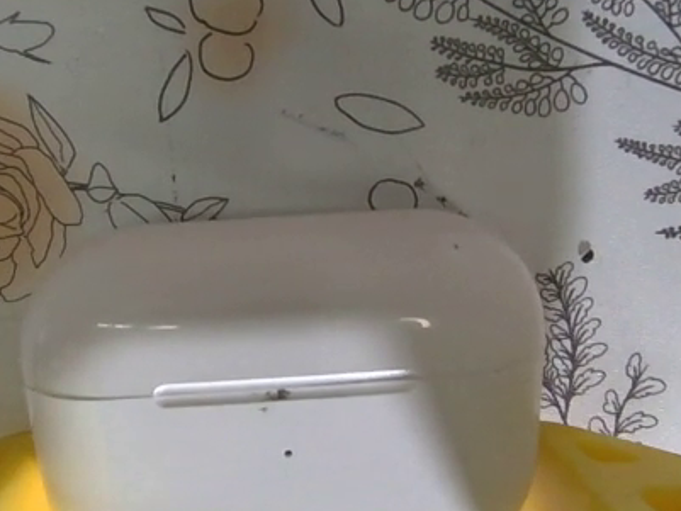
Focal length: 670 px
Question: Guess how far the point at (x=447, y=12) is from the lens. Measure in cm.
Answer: Around 8 cm.

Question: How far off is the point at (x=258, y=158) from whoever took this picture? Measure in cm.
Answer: Roughly 8 cm.

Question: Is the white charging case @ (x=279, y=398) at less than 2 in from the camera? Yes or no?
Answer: No

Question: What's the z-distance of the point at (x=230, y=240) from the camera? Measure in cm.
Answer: It's about 8 cm away.

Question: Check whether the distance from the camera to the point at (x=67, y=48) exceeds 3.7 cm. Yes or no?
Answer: Yes

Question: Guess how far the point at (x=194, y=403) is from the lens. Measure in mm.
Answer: Close to 69 mm.

